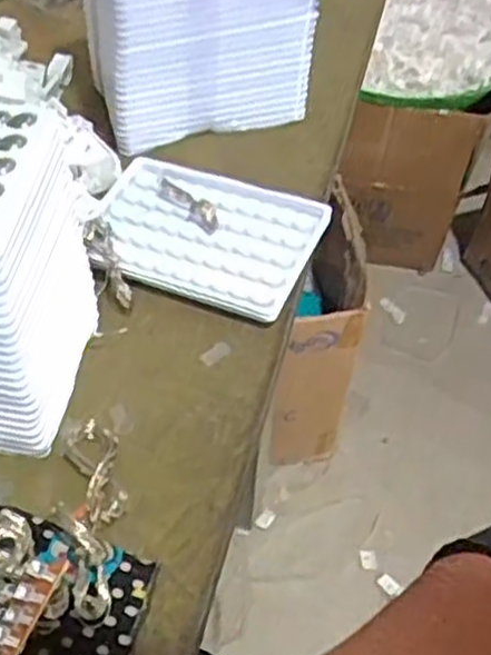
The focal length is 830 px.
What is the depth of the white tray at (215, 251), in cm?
48.4
